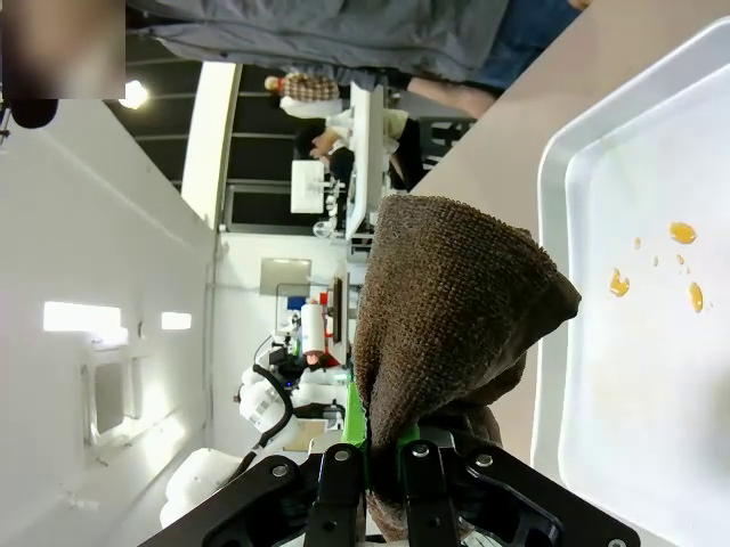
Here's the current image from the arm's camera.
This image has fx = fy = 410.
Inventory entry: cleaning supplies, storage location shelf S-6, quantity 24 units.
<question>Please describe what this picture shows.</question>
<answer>A gripper holds a brown cloth beside a white tray with orange-yellow droplets on it, while people and equipment are visible in the room behind.</answer>
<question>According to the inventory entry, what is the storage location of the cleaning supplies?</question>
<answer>Shelf S-6</answer>
<question>Tell me which of pixel (178,165) and pixel (122,213) is more distant from the lens.</question>
<answer>pixel (178,165)</answer>
<question>Can you tell how far the cloth at (456,309) is from the camera?</question>
<answer>around 0.4 ft</answer>
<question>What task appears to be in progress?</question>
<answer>Wiping spills from a tray</answer>
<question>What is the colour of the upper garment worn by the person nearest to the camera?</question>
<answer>The upper garment is grey.</answer>
